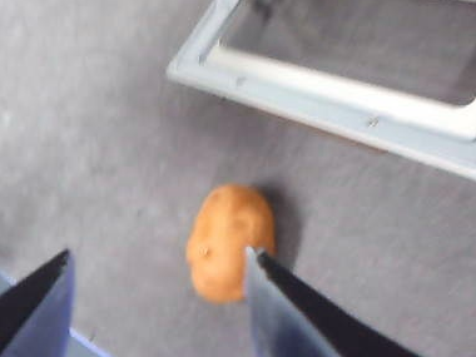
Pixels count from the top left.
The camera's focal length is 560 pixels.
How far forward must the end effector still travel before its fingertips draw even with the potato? About 23.9 centimetres.
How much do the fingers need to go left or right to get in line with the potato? 4.7 centimetres to the right.
